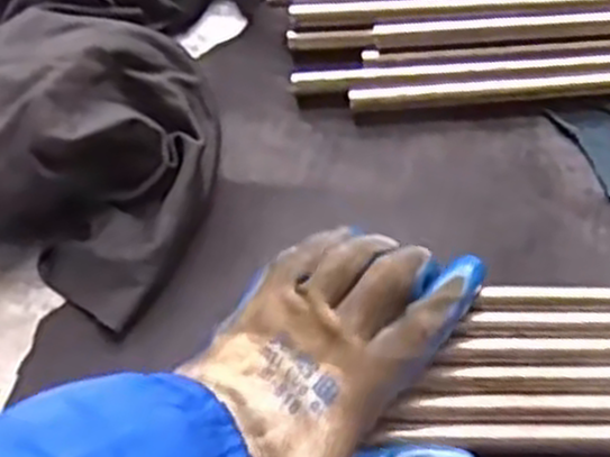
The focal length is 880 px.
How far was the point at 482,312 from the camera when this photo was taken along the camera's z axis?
435mm

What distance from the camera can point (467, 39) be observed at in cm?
50.4

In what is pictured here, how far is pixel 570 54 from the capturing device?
497mm

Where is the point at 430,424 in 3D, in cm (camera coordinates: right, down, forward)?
(5.8, 9.0, 40.2)

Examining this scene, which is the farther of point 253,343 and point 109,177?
point 109,177

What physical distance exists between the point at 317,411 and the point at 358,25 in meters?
0.242

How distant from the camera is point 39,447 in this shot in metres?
0.340

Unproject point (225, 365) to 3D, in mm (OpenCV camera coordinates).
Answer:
(-31, 59, 398)

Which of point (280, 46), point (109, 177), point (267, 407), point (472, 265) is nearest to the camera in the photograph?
point (267, 407)

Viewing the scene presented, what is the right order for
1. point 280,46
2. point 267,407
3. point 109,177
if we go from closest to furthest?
point 267,407 → point 109,177 → point 280,46

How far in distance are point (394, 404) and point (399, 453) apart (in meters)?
0.022

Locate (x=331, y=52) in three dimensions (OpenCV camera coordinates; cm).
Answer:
(1.8, -10.3, 52.9)

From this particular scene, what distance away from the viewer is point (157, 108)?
1.650ft

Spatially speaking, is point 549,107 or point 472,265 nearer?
point 472,265

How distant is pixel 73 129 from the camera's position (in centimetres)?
47.9

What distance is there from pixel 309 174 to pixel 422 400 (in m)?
0.152

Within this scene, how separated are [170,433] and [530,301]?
0.604 ft

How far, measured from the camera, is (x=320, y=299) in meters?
0.406

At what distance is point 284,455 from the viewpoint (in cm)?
37.3

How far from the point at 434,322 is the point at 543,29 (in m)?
0.203

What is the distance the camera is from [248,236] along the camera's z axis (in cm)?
48.4

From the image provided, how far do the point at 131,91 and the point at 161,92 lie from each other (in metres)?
0.017

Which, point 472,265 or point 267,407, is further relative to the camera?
point 472,265
